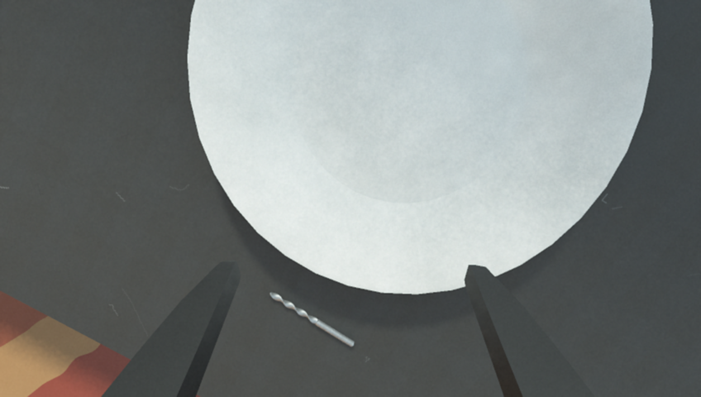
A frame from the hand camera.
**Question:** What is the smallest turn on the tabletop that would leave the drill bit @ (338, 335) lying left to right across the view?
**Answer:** 34 degrees

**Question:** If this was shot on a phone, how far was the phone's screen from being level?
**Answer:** 12 degrees

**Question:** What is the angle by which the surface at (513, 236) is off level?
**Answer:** 27 degrees

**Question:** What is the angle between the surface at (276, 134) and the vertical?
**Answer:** 71 degrees

